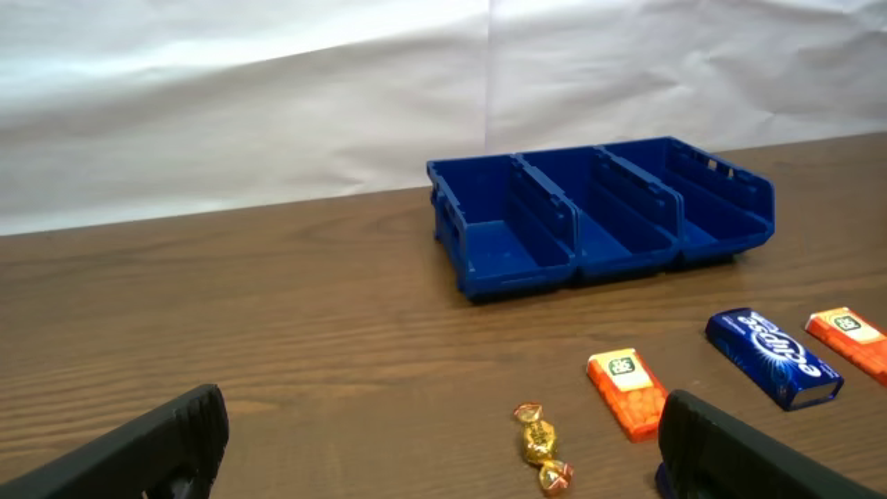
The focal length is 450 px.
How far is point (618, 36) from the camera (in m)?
0.570
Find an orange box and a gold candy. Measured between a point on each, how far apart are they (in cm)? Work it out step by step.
Orange box: at (629, 387), depth ~ 29.8 cm
Gold candy: at (541, 437), depth ~ 27.1 cm
Difference in the image plane ~ 6.9 cm
Depth difference = 29.8 - 27.1 = 2.7 cm
Straight-line distance = sqrt(difference in the image plane**2 + depth difference**2) = sqrt(6.9**2 + 2.7**2) = 7.4 cm
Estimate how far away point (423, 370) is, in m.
0.338
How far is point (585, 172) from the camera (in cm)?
51.6
